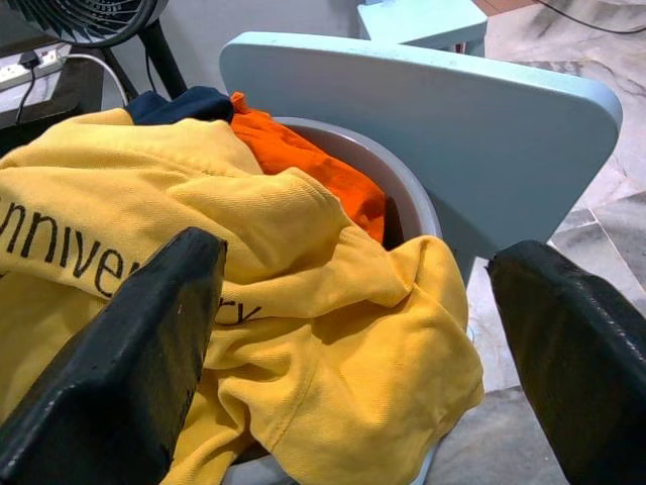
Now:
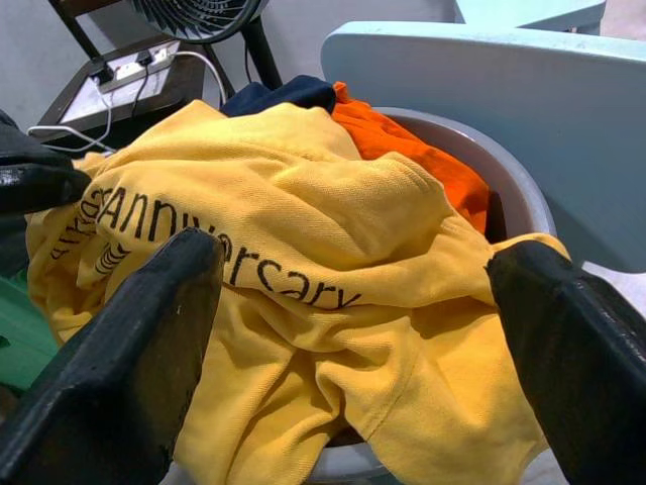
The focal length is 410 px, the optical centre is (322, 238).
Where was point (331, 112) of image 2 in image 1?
[230, 124]
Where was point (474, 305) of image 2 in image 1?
[371, 308]
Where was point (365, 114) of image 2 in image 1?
[265, 125]
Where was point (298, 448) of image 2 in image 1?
[203, 469]
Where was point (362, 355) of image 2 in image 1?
[265, 367]
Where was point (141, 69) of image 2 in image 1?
[26, 72]
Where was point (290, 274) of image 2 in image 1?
hidden
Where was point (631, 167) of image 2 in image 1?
[503, 172]
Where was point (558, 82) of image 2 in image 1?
[439, 96]
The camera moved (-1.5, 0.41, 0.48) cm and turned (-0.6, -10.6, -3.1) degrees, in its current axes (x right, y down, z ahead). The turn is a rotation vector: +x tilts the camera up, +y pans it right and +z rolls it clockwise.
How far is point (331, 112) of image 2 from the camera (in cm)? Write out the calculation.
Same point in image 1: (230, 124)
Lens distortion: small
With the camera's turn undone = (230, 124) rotated by (0.6, 10.6, 3.1) degrees = (313, 119)
Disparity in x = 313 - 331 = -18 px
Pixels from centre = 313 - 322 = -9 px
Depth = (focal length · move right - pixels from centre · move ahead) / disparity = (410 · (-1.5) - (-9) · 0.48) / (-18) = (-615 - (-4.32)) / (-18) = -610.68 / (-18) = 33.9 cm
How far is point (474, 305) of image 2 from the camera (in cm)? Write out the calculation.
Same point in image 1: (371, 308)
Lens distortion: small
With the camera's turn undone = (371, 308) rotated by (0.6, 10.6, 3.1) degrees = (446, 311)
Disparity in x = 446 - 474 = -28 px
Pixels from centre = 446 - 322 = 124 px
Depth = (focal length · move right - pixels from centre · move ahead) / disparity = (410 · (-1.5) - 124 · 0.48) / (-28) = (-615 - 59.52) / (-28) = -674.52 / (-28) = 24.1 cm
